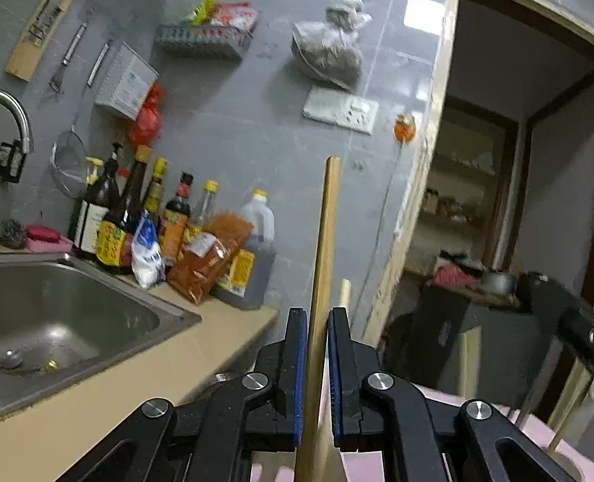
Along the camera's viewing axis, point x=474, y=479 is 0.045 m out.
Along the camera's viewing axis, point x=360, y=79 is 0.726 m out.
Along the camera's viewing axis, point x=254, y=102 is 0.764 m out.
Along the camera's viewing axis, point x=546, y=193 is 1.344 m out.
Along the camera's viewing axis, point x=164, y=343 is 0.392 m out.
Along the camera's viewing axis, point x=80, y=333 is 0.512 m out.
